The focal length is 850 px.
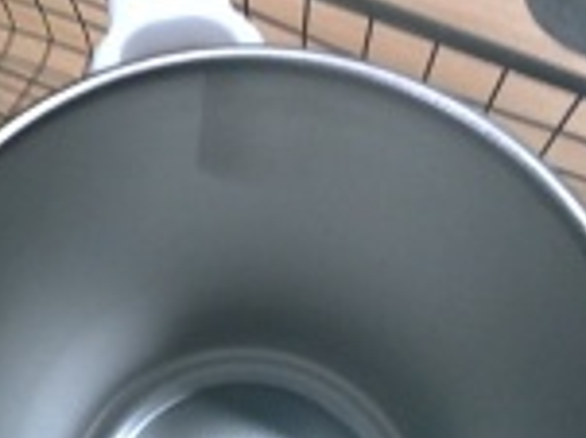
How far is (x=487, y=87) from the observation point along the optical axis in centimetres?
24.1

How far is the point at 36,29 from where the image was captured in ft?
0.805

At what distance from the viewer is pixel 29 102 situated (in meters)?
0.230

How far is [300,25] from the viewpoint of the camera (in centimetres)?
24.8

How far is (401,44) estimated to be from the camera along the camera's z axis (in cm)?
24.7

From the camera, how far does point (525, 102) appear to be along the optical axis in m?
0.240
